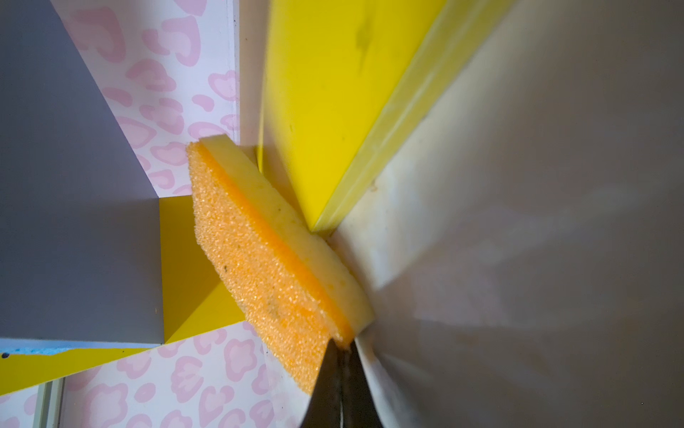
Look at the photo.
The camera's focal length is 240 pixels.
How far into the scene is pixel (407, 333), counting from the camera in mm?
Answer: 71 millimeters
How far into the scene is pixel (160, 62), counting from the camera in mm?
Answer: 374 millimeters
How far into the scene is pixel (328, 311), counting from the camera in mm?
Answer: 82 millimeters
